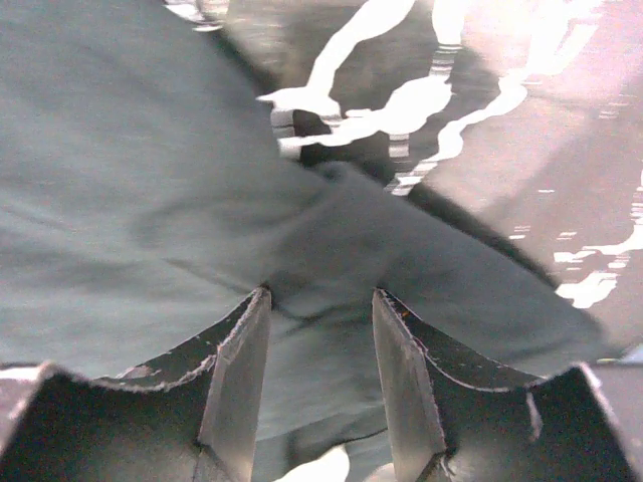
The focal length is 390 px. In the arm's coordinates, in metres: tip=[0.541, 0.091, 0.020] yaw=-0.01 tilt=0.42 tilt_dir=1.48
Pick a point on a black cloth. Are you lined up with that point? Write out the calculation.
Black cloth: at (153, 203)
Going straight down, the gripper lands at: (320, 291)
Gap right in the image ≈ -0.055 m
Gap up in the image ≈ 0.038 m
Image right, in the arm's axes = (cos(yaw), sin(yaw)) = (cos(-0.01), sin(-0.01)) = (1.000, -0.010)
Image up, in the arm's axes = (-sin(yaw), cos(yaw)) = (0.010, 1.000)
Move = gap right × image right + gap up × image up = -0.055 × (1.000, -0.010) + 0.038 × (0.010, 1.000) = (-0.055, 0.039) m
Target = tip + move = (0.541, 0.091) + (-0.055, 0.039) = (0.486, 0.130) m
Length of the move = √((-0.055)² + 0.039²) = 0.067 m
Lined up (within 0.02 m)? 0.067 ≥ 0.02, so no
